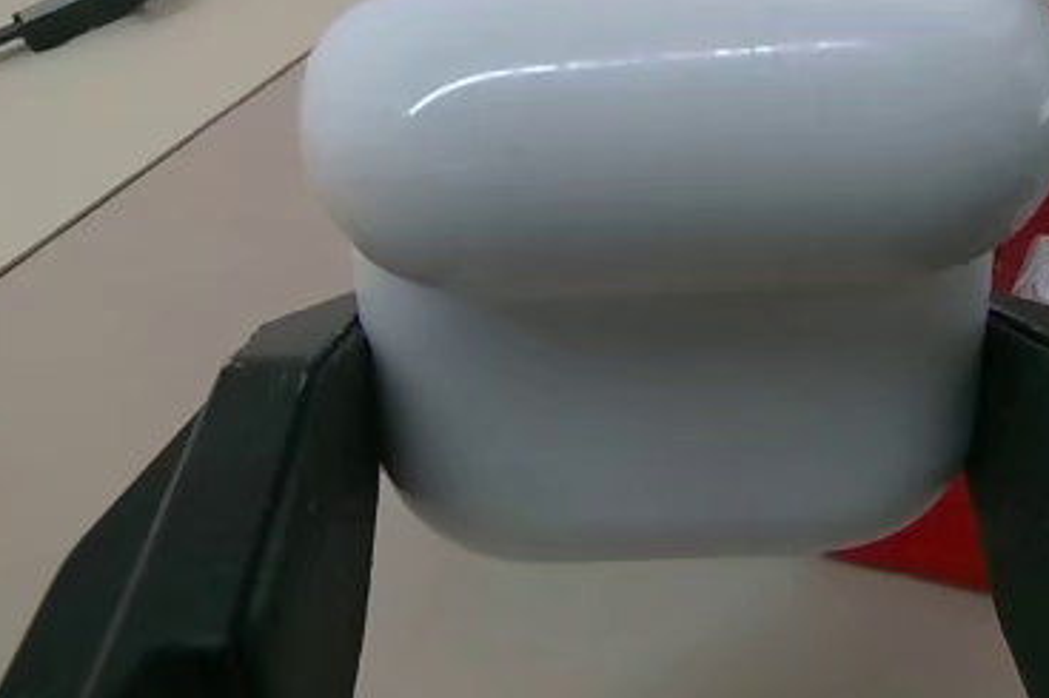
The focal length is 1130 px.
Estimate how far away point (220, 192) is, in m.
0.34
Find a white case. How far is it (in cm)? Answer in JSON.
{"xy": [688, 252], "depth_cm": 7.5}
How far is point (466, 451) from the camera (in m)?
0.09
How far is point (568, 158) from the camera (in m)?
0.07
